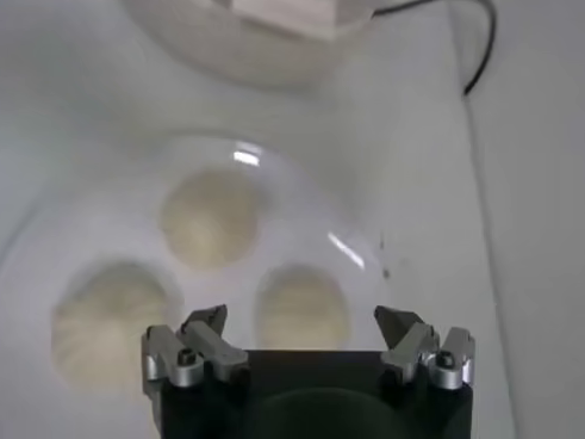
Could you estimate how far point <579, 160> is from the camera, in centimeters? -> 38.4 centimeters
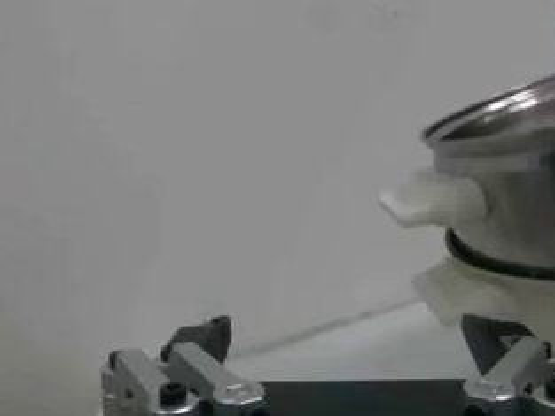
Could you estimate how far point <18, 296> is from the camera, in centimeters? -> 70.6 centimeters
